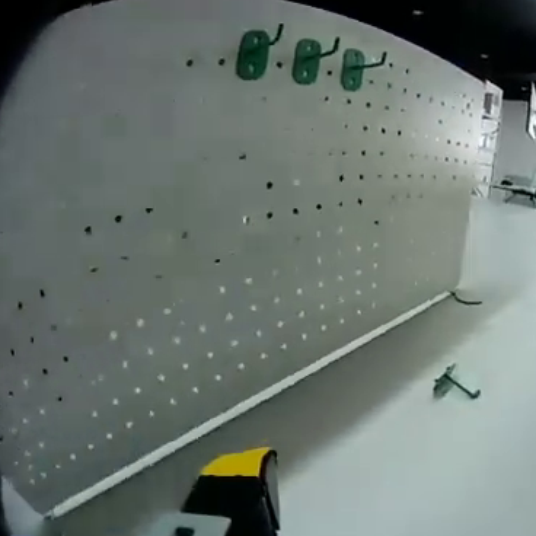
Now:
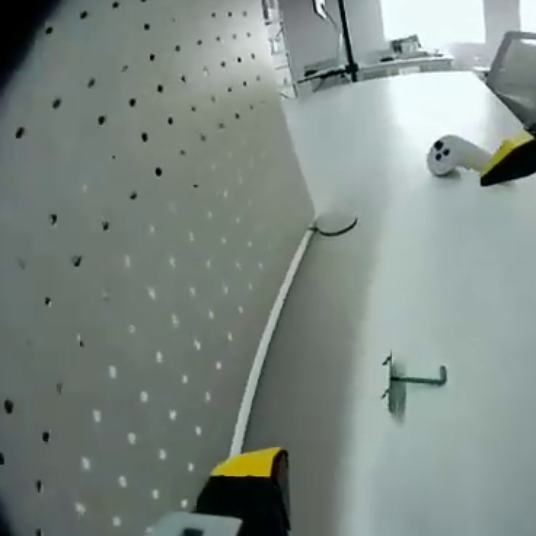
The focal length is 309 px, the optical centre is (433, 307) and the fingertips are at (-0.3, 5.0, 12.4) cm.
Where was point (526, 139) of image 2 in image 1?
out of view
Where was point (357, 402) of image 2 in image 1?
[415, 380]
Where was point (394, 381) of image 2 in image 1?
[447, 379]
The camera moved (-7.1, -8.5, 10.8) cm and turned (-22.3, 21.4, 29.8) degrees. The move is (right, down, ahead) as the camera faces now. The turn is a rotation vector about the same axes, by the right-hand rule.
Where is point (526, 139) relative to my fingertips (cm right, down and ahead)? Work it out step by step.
Match in image 1: out of view, so can't triangulate
Depth ~ 16.7 cm
Right of the camera ~ 5.8 cm
Down from the camera ~ -10.6 cm
Offset = (right, down, depth) - fingertips = (5.8, -10.6, 16.7) - (-0.3, 5.0, 12.4) = (6.1, -15.6, 4.3) cm
Between the fingers? no
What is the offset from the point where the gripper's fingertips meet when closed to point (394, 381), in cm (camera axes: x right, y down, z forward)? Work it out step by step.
Match in image 1: (447, 379)
Lens distortion: small
Without the rotation = (447, 379) rotated by (22.3, -21.4, -29.8) degrees = (336, 275)
Disparity in y = 275 - 381 = -106 px
Pixels from centre = 275 - 307 = -32 px
Depth = (focal length * move down - pixels from centre * move ahead) / disparity = (309 * (-8.5) - (-32) * 10.8) / (-106) = (-2626.5 - (-345.6)) / (-106) = -2280.9 / (-106) = 21.5 cm
Right of the camera ~ -2.8 cm
Down from the camera ~ 5.3 cm
Offset = (right, down, depth) - fingertips = (-2.8, 5.3, 21.5) - (-0.3, 5.0, 12.4) = (-2.5, 0.3, 9.1) cm
Between the fingers? no
